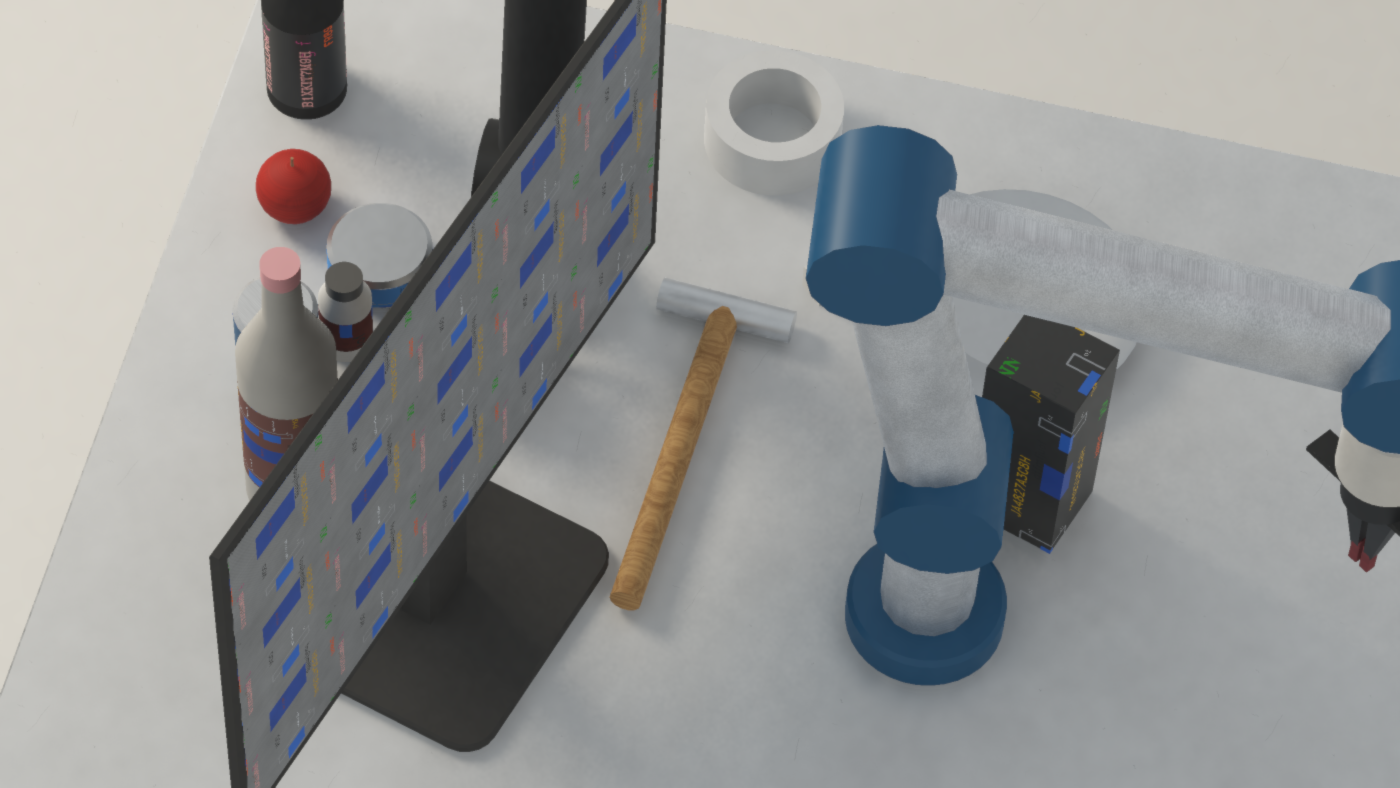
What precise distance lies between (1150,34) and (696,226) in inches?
44.68

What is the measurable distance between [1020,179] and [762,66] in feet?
0.761

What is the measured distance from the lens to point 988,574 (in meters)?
3.694

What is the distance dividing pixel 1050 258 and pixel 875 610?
1.609ft

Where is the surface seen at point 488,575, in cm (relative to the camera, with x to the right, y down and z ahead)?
(-16.4, 14.0, 370.7)

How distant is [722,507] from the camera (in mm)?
3761

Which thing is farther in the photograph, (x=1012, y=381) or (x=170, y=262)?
(x=170, y=262)

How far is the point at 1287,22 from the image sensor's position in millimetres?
4933

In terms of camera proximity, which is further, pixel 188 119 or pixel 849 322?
pixel 188 119

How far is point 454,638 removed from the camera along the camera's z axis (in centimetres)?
367.5

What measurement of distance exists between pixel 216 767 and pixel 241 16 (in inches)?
56.72

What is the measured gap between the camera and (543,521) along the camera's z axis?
373.6 centimetres

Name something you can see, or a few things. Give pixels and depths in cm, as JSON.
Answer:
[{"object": "can", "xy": [381, 247], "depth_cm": 384.4}, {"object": "bottle", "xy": [346, 308], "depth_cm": 376.8}]

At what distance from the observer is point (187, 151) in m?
4.793

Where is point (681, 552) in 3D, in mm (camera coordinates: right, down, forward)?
(-14, 124, 3737)

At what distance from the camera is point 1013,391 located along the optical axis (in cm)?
360.4

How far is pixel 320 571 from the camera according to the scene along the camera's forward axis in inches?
131.47

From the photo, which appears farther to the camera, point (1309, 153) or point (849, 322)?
point (1309, 153)
